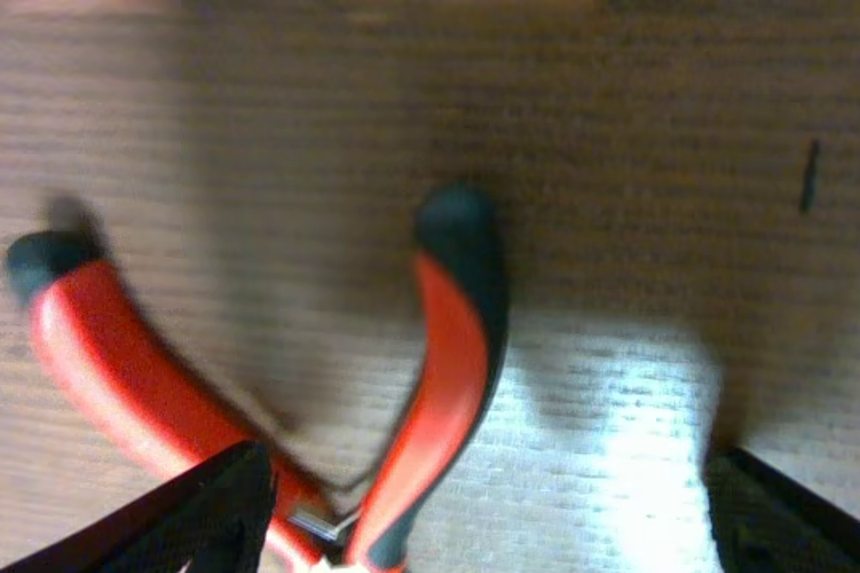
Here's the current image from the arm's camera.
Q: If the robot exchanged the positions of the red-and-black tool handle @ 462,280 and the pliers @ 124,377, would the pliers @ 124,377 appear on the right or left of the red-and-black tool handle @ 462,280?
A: right
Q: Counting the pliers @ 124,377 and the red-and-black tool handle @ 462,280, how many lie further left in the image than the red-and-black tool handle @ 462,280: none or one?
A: one
